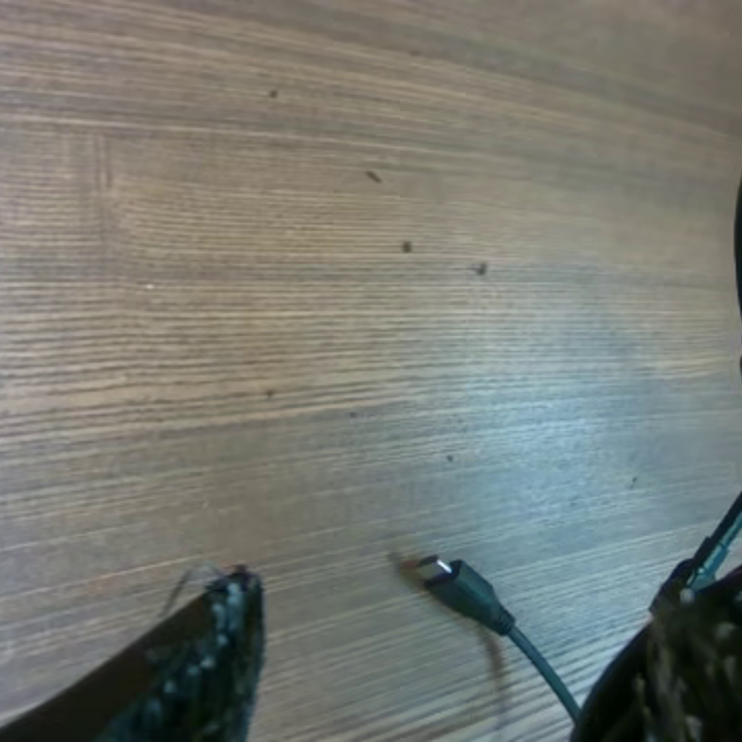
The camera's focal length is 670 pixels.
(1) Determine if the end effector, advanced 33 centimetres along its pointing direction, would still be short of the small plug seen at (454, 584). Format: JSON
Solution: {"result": false}
